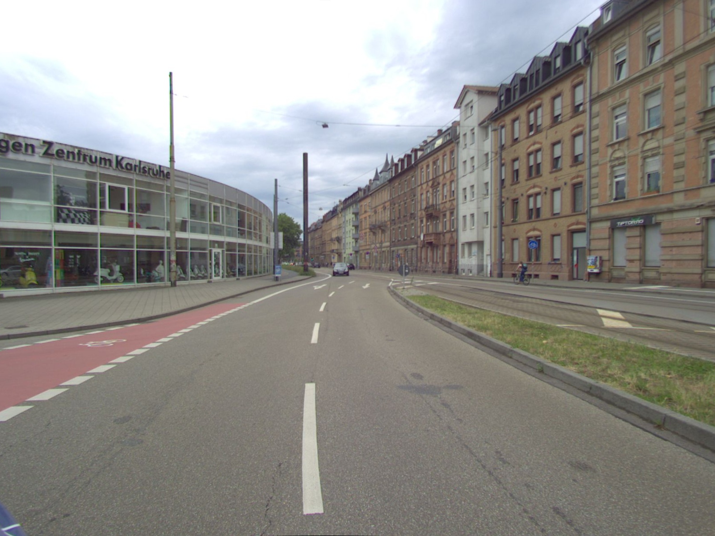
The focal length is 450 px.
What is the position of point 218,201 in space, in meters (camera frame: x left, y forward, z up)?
(10.79, 33.91, 5.02)

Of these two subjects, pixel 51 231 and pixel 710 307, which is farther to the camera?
pixel 51 231

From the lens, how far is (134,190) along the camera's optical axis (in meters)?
24.5

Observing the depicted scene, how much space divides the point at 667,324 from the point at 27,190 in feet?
90.1

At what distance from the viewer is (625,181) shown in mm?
27357

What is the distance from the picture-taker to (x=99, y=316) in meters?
13.3

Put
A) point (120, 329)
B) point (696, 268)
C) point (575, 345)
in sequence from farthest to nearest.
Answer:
point (696, 268) > point (120, 329) > point (575, 345)

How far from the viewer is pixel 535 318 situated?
10331 mm

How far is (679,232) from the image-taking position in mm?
23972

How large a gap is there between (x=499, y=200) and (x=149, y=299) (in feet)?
100

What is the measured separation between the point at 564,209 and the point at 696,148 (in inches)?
393

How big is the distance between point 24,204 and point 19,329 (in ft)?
40.8

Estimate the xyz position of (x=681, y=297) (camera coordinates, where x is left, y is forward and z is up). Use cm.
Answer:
(-1289, 1873, -115)

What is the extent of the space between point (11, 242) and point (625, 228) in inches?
1339

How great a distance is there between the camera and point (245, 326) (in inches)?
433

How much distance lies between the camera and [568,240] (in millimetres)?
32399

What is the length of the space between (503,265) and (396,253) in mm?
31709

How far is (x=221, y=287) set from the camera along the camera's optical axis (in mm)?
26902

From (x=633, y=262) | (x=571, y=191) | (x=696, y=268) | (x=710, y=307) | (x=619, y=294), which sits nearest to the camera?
(x=710, y=307)

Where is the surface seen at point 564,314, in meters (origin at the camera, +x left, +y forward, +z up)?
(-5.39, 12.06, -1.18)

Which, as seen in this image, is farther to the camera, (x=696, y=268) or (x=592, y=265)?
(x=592, y=265)

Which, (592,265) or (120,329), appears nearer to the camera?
(120,329)

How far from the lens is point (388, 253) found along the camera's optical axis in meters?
76.7
